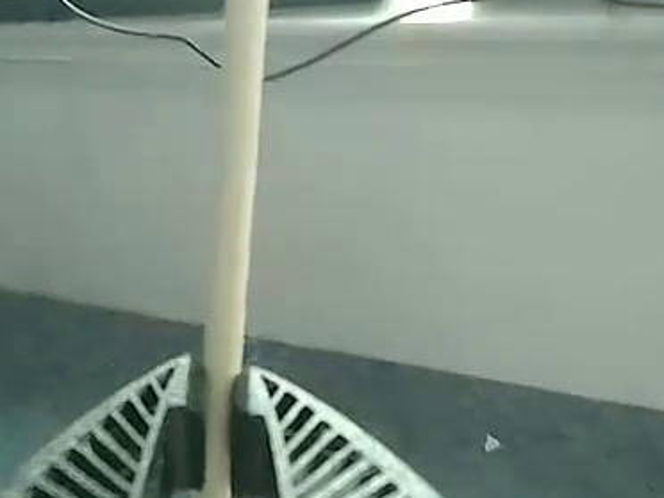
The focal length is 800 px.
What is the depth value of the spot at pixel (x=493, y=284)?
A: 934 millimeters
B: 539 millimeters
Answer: B
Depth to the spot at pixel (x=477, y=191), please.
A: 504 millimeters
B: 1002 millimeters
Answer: A
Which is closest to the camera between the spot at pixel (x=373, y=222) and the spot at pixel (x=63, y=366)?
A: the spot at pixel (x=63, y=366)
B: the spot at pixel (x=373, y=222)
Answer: B
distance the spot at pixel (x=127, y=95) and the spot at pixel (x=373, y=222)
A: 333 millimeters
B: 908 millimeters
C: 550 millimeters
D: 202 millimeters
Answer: D
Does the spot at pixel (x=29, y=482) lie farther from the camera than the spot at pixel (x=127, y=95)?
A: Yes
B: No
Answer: B
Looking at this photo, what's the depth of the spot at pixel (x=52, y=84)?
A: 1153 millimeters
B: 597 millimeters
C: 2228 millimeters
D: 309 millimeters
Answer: B
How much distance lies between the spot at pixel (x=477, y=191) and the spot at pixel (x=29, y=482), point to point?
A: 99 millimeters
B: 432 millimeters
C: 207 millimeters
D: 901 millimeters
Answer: B
